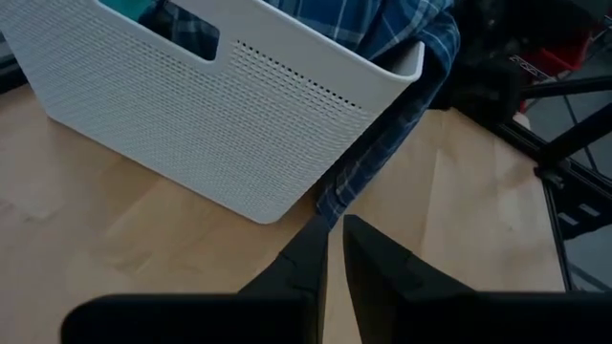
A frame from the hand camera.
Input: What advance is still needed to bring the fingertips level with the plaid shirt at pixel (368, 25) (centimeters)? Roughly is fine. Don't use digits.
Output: fourteen centimetres
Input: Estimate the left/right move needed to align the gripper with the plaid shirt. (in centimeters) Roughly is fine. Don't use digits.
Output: right by three centimetres
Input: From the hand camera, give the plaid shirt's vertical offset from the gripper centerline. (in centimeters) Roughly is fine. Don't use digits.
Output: up by eight centimetres
